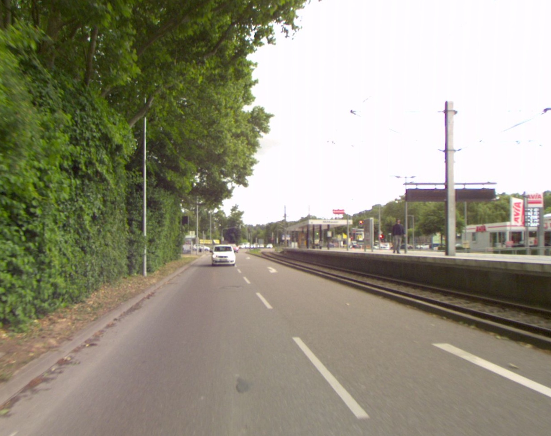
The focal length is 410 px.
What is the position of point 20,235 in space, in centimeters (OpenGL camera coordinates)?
(-407, -26, -594)

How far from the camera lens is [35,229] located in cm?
605

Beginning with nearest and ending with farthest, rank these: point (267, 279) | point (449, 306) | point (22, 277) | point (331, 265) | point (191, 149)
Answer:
point (22, 277), point (449, 306), point (267, 279), point (191, 149), point (331, 265)

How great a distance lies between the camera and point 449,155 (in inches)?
744

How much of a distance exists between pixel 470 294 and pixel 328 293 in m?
4.79

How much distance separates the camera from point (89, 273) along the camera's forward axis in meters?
8.79

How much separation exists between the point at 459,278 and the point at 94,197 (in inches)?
486

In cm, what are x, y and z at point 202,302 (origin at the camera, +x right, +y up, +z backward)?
(-216, -239, -1128)

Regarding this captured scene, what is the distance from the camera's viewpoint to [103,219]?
942 centimetres

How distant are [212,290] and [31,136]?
9813mm

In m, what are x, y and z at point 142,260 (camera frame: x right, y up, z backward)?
(-5.41, -1.68, -15.54)

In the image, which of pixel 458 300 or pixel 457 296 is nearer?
pixel 458 300

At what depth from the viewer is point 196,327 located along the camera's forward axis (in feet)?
26.0

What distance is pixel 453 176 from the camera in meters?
18.8

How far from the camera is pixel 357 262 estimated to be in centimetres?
2591

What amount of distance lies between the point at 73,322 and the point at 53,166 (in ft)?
9.72

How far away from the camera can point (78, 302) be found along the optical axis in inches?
329

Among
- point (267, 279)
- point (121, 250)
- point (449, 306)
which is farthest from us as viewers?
point (267, 279)

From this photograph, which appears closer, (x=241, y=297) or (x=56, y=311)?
(x=56, y=311)

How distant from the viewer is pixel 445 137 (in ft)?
62.7

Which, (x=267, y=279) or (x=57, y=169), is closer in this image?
(x=57, y=169)

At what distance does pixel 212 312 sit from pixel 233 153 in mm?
16924

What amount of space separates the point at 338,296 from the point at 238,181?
2426 centimetres
